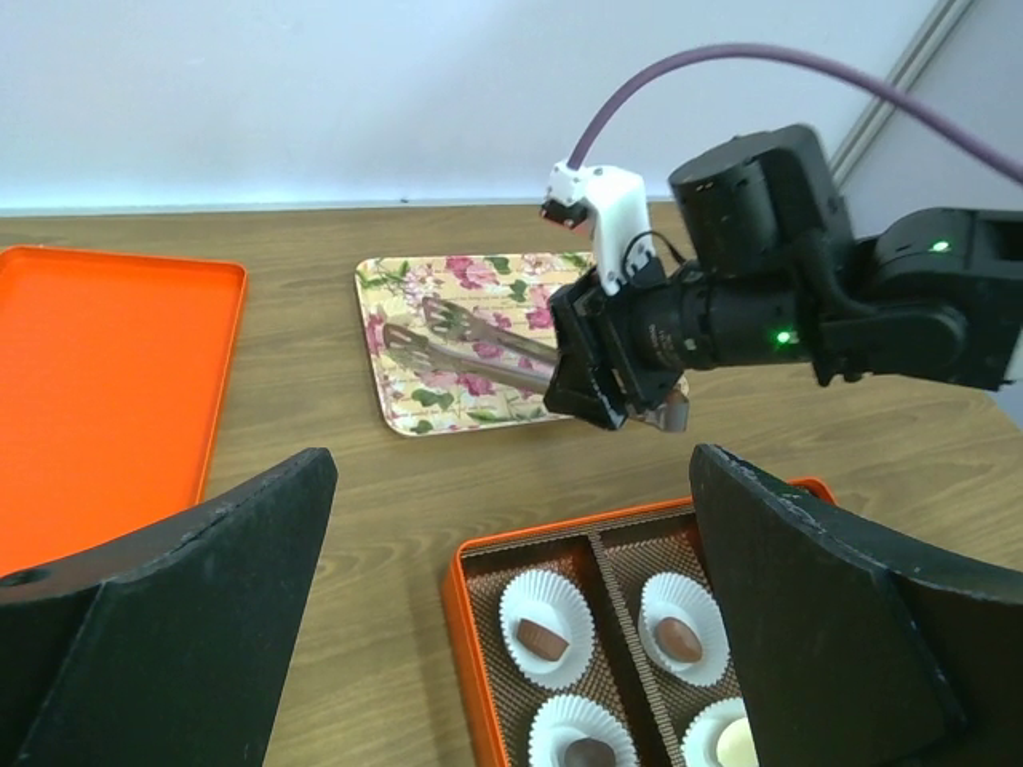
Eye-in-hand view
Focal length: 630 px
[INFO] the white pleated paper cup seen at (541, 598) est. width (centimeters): 6.2
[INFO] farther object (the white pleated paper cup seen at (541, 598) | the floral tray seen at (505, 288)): floral tray
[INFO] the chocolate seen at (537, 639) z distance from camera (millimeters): 426
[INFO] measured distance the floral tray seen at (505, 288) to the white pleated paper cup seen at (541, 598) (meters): 0.331
